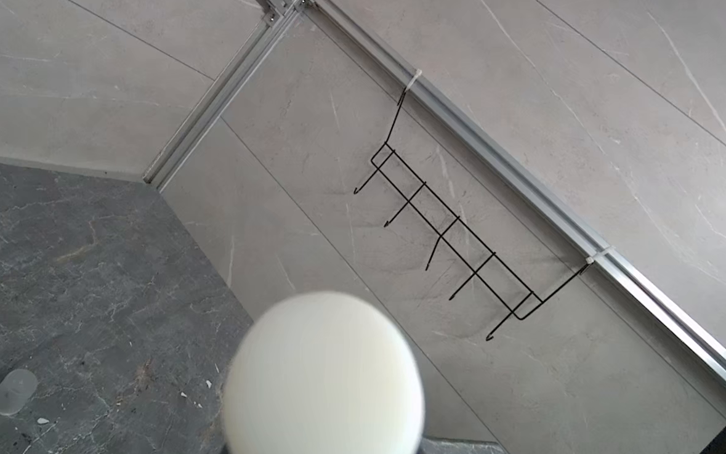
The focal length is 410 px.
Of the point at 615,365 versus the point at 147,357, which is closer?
the point at 147,357

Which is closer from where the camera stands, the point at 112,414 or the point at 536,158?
the point at 112,414

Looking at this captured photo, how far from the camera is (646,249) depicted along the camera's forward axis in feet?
2.08

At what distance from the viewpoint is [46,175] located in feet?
1.84

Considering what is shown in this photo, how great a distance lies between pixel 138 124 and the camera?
2.290 ft

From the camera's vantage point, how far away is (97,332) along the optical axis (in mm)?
455

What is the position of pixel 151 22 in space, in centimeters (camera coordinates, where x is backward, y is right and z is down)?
(-57.7, -32.1, -28.9)

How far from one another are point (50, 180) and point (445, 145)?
0.61 meters

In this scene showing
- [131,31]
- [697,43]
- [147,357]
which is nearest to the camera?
[147,357]

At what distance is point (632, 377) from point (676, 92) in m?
0.38

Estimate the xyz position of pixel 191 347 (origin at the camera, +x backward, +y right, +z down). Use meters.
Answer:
(-0.558, -0.239, 0.154)

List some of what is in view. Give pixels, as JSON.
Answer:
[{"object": "small clear cap", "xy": [14, 392]}, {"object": "white tube", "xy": [324, 395]}]

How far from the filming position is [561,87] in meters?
0.66

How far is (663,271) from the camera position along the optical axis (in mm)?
630

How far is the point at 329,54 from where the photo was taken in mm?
755

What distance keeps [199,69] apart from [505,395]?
73.4cm

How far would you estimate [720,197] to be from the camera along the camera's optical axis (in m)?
0.61

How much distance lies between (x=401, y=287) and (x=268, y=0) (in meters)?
0.53
